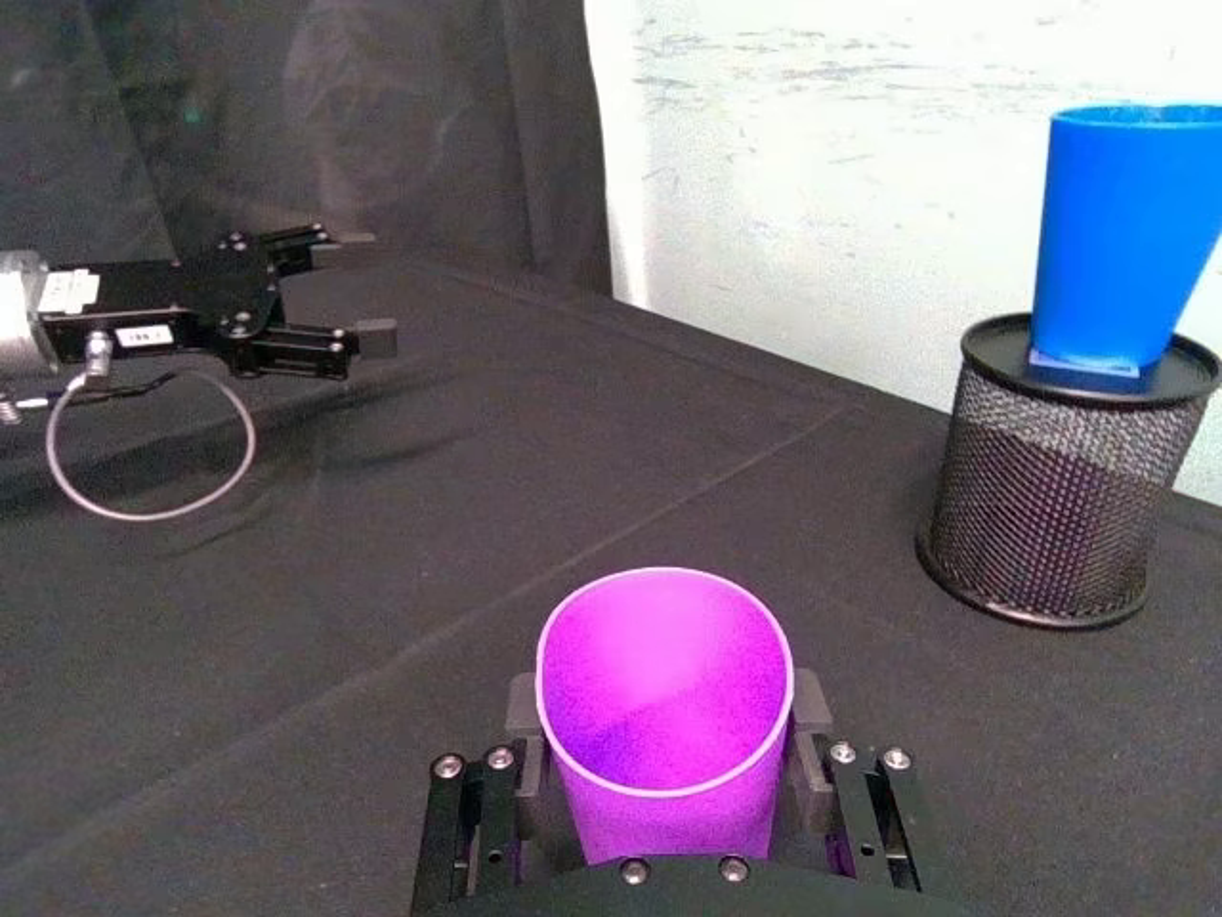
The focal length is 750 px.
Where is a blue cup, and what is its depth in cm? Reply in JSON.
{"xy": [1131, 228], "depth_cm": 24.0}
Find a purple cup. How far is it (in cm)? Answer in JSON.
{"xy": [663, 682], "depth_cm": 17.6}
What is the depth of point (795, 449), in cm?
41.8
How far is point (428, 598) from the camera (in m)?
0.325
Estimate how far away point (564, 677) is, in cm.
16.5
